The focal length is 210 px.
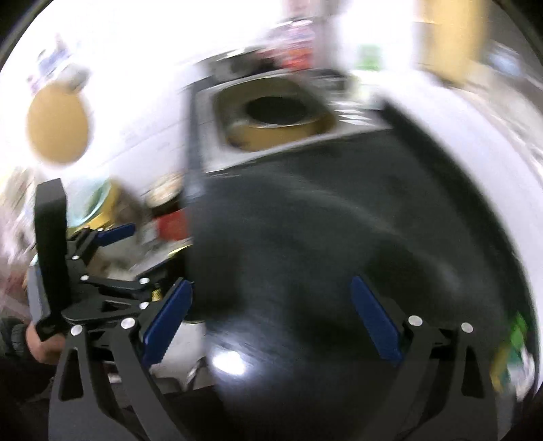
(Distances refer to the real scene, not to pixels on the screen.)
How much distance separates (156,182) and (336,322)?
112.1 centimetres

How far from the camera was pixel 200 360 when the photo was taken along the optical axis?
79.1 centimetres

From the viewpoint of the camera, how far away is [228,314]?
0.244 m

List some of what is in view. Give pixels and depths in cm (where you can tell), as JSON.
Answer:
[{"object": "table", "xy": [305, 237], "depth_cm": 28.7}, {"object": "greenish scrap", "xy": [516, 346]}]

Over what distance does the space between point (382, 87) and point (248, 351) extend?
61.6cm

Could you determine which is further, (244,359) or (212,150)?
(212,150)

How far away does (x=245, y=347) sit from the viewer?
0.725 feet

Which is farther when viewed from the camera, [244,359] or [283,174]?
[283,174]

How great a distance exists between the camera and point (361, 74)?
1.248ft

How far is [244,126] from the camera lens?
0.497 meters

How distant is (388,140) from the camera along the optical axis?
0.375 metres

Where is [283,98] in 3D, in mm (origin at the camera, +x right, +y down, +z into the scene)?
(32, -397, 584)

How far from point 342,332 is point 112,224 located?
111.1 cm

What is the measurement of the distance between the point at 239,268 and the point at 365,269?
0.170 meters

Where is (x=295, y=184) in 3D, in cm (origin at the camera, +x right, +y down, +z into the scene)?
(3.5, -6.3, 33.7)

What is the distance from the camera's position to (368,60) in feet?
1.130

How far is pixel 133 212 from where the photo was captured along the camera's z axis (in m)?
1.077

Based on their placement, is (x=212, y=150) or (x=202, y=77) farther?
(x=202, y=77)
